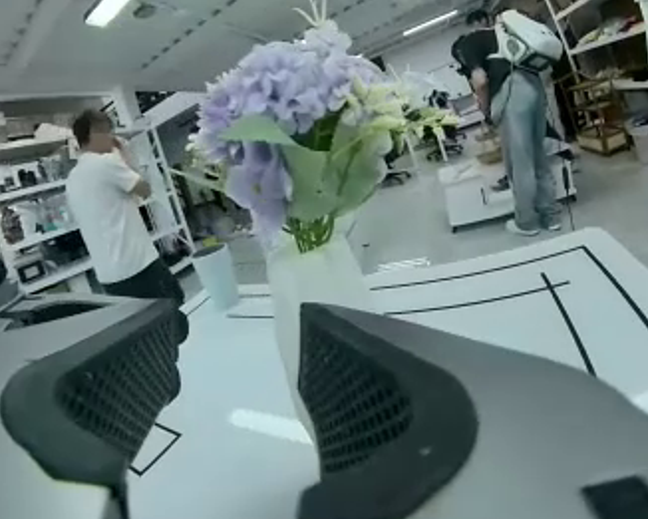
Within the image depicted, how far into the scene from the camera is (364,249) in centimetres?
277.6

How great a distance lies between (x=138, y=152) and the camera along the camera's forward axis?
305.0 centimetres

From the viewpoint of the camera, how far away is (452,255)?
2184 millimetres

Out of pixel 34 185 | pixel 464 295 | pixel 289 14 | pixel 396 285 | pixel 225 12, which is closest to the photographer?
pixel 464 295

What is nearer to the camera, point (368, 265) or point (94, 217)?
point (94, 217)

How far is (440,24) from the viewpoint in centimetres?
423.3

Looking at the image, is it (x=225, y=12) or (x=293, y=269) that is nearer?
(x=293, y=269)

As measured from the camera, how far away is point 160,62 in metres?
3.130

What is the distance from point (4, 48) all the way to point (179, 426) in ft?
11.413

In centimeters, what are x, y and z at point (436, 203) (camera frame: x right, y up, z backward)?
(119.3, 53.2, -320.6)

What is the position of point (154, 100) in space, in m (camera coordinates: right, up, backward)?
(-2.944, 2.695, -4.160)

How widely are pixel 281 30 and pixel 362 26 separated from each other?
149.6cm

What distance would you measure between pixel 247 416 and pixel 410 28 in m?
5.840

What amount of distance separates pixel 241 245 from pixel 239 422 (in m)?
3.766

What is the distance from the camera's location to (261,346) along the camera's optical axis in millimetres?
466

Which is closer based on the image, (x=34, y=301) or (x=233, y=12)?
(x=34, y=301)

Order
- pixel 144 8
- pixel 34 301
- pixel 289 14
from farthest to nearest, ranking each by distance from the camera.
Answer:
pixel 289 14
pixel 144 8
pixel 34 301

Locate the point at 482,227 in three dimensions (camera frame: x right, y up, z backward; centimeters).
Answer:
(123.3, 18.8, -236.5)

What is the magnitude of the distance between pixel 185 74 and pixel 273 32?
1.653 meters

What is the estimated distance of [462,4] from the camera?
4052 millimetres

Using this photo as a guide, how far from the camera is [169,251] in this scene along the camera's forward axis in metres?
3.381

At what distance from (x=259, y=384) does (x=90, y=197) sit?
1.336 metres

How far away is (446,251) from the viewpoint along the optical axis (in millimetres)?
2267
